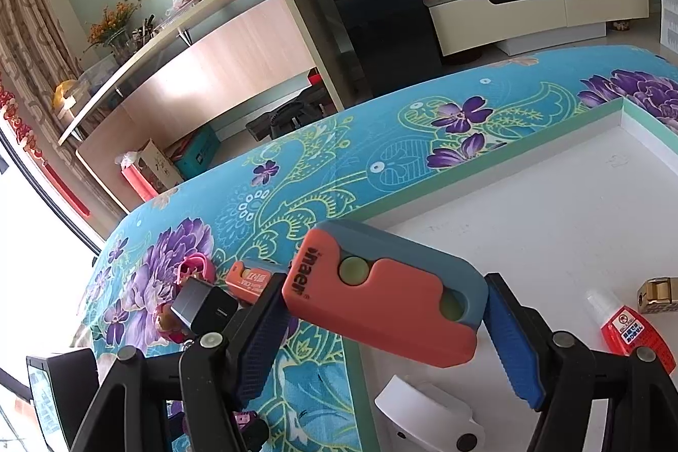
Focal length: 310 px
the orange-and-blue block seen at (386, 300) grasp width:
39 mm
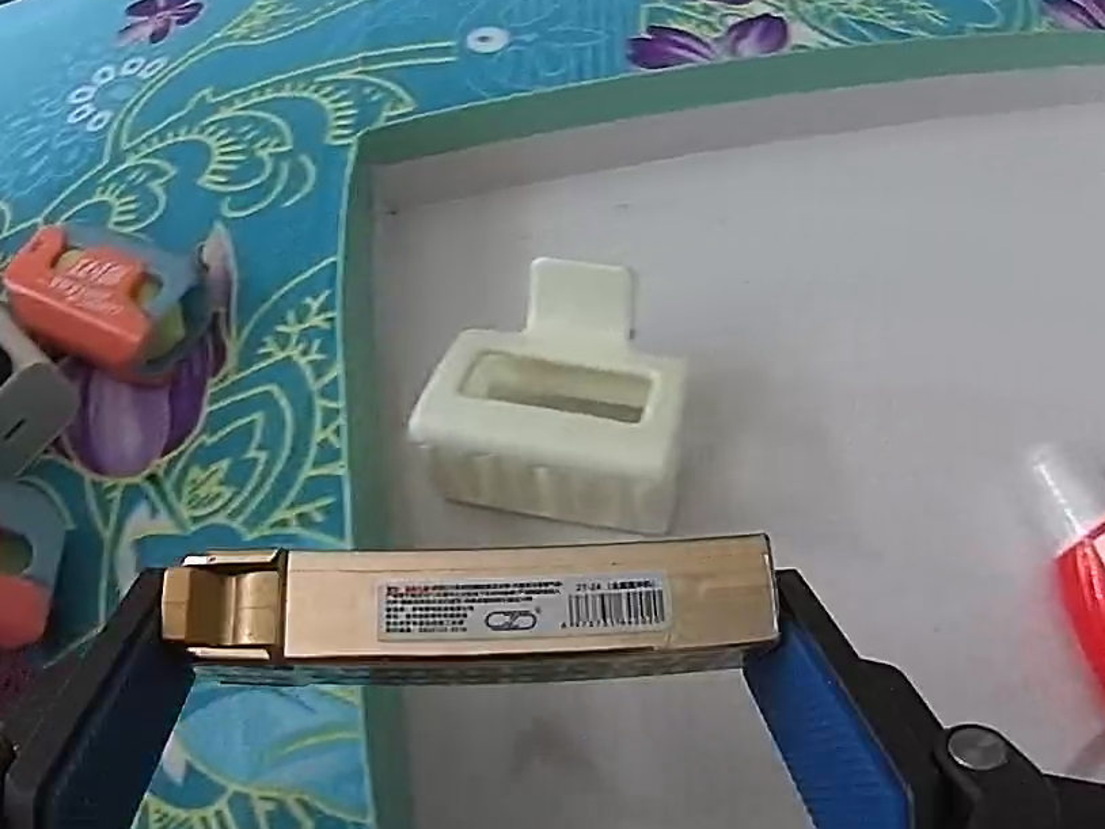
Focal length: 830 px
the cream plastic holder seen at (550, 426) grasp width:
51 mm
